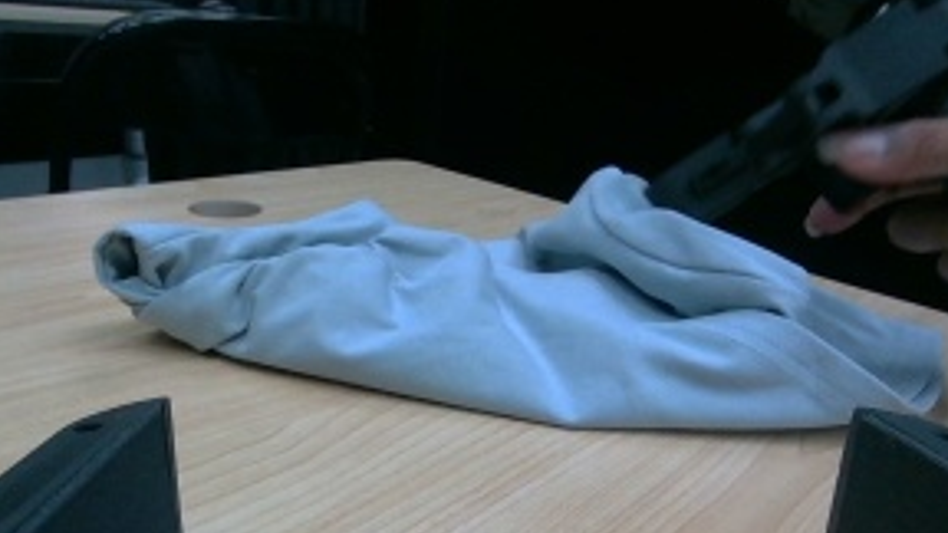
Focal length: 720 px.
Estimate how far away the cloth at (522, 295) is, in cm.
28.8
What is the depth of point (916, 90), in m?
0.251
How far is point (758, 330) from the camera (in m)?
0.261
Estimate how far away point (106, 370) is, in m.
0.272
